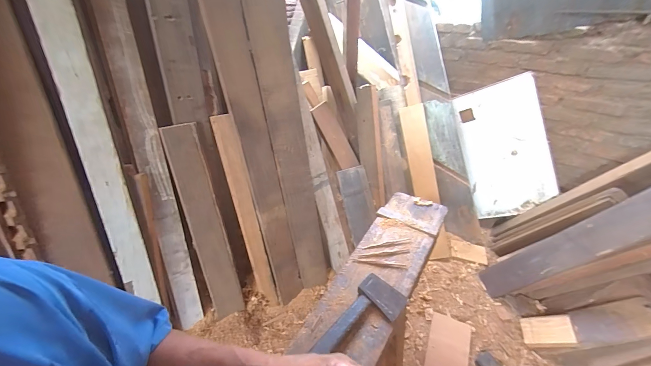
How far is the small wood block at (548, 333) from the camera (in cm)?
108.9
